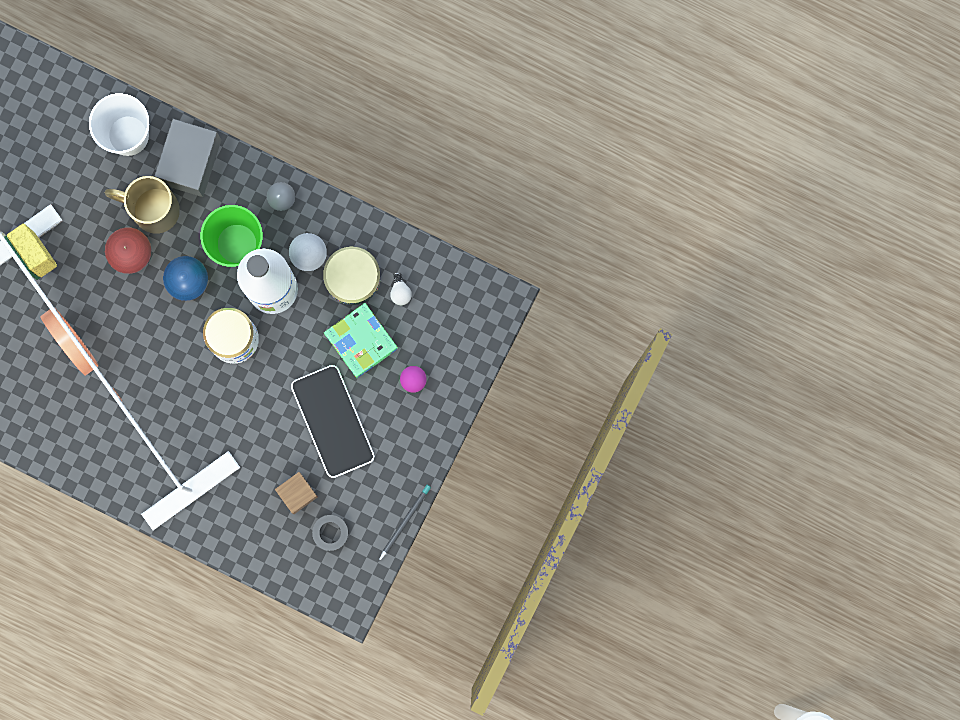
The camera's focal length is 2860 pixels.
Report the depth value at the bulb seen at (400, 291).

roughly 4.27 m

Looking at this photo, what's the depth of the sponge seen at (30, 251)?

roughly 4.16 m

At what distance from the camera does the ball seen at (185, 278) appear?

roughly 4.24 m

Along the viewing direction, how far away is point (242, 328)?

roughly 4.19 m

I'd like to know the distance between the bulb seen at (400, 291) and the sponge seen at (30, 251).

roughly 0.55 m

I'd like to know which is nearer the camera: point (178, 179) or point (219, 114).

point (178, 179)

